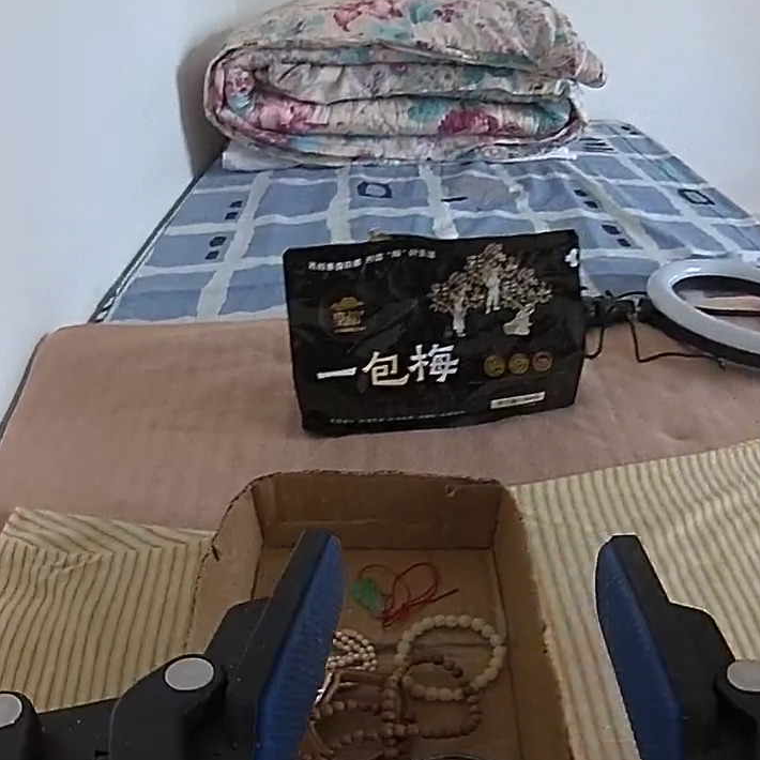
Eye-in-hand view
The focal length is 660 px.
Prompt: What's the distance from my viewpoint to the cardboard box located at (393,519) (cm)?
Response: It's roughly 41.0 cm from the lens.

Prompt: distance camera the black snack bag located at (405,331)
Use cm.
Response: Roughly 50.9 cm.

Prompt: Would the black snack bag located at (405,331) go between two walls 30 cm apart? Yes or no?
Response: yes

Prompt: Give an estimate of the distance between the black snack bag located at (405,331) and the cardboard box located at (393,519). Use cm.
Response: Around 16.0 cm.

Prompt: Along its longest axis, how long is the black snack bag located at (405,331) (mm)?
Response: About 233 mm, I think.

